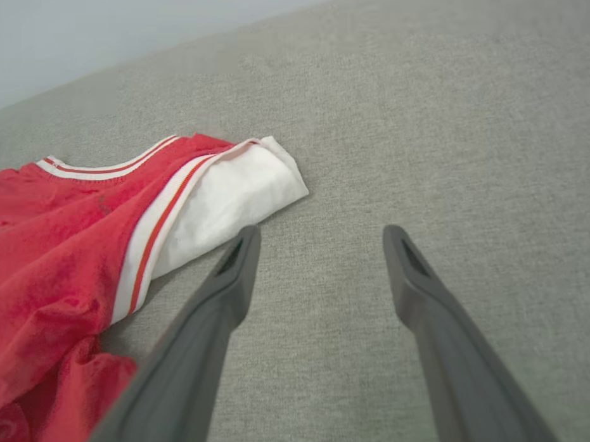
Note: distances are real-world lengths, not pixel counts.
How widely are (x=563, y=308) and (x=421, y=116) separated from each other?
0.139 m

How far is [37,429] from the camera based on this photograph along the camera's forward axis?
16.0 centimetres

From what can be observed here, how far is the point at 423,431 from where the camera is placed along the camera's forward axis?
13.7cm

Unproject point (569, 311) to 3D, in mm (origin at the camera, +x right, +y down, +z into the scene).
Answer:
(130, 43, 134)

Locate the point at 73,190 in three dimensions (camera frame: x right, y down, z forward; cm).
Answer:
(-18.3, -2.6, 26.3)

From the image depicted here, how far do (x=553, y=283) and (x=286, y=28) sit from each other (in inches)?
12.34

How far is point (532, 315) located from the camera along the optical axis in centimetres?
13.8

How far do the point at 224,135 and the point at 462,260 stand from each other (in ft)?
0.632

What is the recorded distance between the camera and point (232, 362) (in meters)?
0.174

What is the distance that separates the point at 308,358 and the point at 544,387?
0.109 meters

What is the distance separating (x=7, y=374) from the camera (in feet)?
0.497

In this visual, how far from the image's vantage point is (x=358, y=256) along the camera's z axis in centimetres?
17.5

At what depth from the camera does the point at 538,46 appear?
0.671 feet

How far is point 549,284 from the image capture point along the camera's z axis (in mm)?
141

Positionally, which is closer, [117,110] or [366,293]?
[366,293]

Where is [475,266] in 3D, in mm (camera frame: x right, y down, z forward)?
(95, 24, 155)

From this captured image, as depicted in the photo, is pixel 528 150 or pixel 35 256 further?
pixel 35 256

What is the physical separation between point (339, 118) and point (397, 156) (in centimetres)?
5.4

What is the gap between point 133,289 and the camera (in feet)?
0.610

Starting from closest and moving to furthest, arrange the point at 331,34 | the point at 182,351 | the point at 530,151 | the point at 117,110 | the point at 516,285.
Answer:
the point at 182,351, the point at 516,285, the point at 530,151, the point at 331,34, the point at 117,110

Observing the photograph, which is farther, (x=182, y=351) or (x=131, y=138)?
(x=131, y=138)

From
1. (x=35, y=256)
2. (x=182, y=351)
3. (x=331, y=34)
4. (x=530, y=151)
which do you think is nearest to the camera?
(x=182, y=351)

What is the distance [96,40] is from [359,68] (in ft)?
1.669
